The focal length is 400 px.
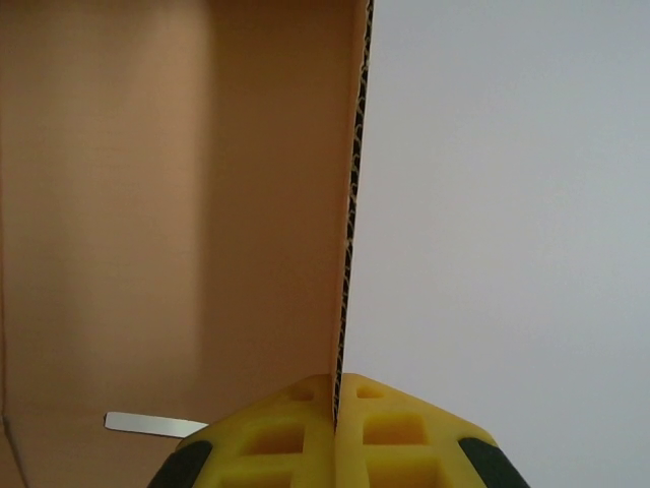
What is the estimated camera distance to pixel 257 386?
0.124 m

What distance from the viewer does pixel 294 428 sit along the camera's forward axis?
7.0 cm

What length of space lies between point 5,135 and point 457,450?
0.436ft

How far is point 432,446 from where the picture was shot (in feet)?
0.201

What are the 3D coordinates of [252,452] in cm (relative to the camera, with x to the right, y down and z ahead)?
(-1.2, 3.5, 6.6)

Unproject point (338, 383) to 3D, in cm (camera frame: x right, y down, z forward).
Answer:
(0.2, 2.8, 7.9)

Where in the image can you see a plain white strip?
[152,422]

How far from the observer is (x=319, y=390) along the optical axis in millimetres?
81

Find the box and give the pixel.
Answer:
(183, 204)

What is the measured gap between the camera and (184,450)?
61 mm

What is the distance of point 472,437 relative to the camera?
2.50 inches

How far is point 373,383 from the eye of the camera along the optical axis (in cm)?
8.2

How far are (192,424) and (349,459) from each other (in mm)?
84

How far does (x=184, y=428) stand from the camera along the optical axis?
12.5 centimetres
